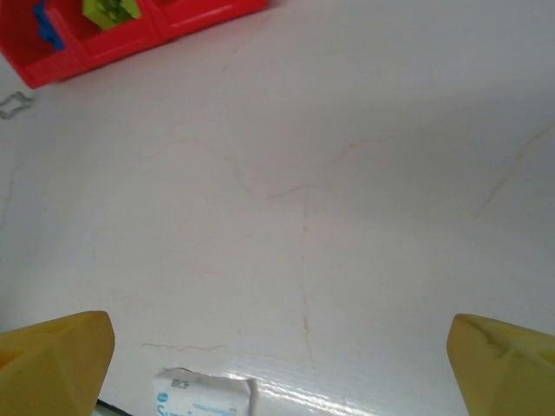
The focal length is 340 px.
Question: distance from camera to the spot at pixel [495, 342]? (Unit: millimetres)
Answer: Around 75 mm.

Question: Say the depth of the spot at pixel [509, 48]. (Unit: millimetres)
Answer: About 235 mm from the camera.

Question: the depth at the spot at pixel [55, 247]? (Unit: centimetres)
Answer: Close to 41.7 cm.

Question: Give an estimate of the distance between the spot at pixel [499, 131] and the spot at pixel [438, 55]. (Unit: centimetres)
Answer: Best guess: 7.4 cm.

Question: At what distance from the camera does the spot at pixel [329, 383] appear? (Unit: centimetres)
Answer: The camera is 24.7 cm from the spot at pixel [329, 383].

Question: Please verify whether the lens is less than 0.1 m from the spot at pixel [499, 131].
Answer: No

